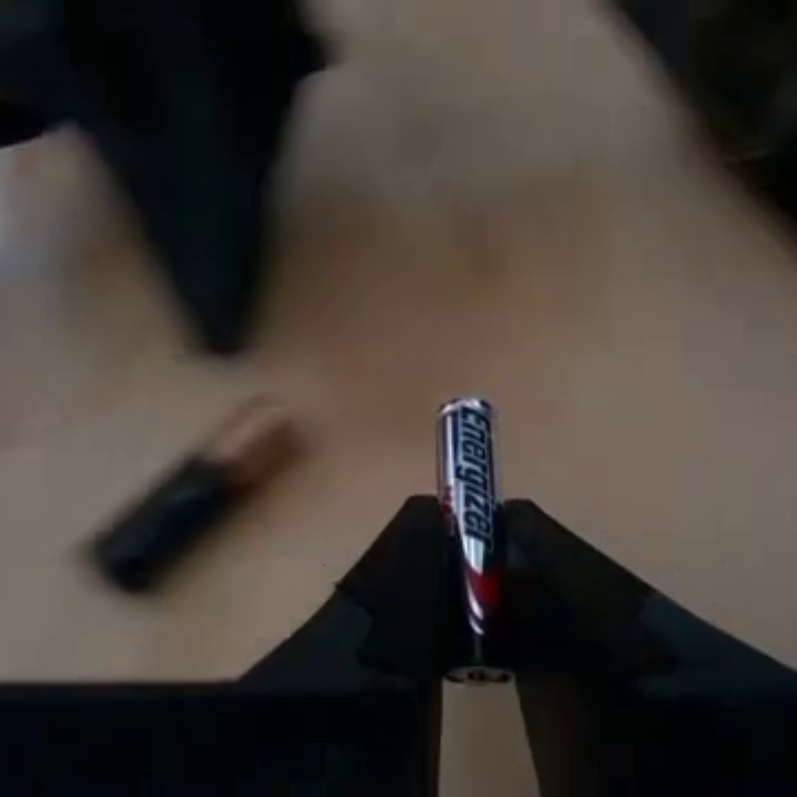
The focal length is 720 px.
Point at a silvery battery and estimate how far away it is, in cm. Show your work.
Pixel: (468, 412)
Edge pixels: (465, 399), (479, 682)
Apparent size = √((479 − 465)² + (682 − 399)²) = 283 px
Physical size ≈ 4.0 cm
Distance = focal length × physical size / apparent size = 720 × 4.0 / 283 = 10.2 cm
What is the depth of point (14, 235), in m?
0.229
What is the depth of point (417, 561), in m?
0.081
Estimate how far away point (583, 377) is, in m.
0.148
